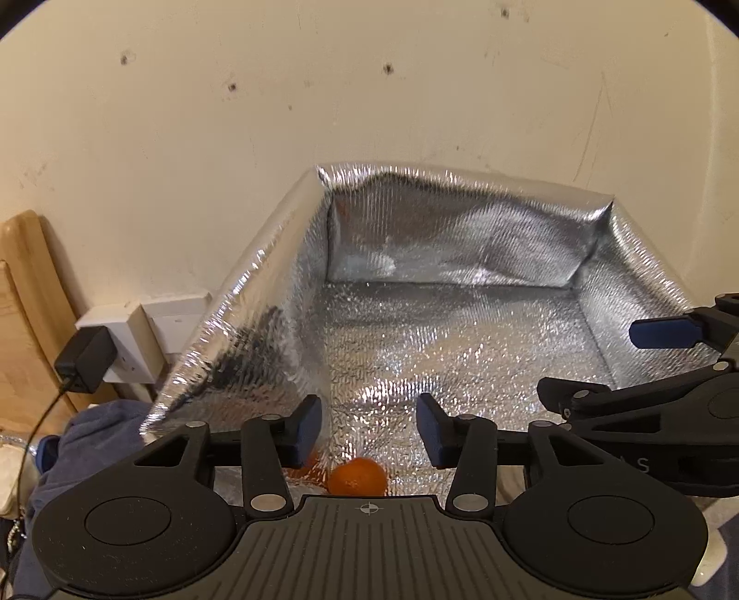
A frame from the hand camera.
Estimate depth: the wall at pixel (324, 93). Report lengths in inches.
approx. 9.0in
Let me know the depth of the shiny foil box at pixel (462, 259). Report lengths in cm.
approx. 28.0cm
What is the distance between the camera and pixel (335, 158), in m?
approx. 0.260m
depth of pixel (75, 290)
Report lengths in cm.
approx. 30.0cm
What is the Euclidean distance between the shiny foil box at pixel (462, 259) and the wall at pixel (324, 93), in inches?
approx. 7.1in
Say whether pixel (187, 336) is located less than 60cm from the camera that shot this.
yes
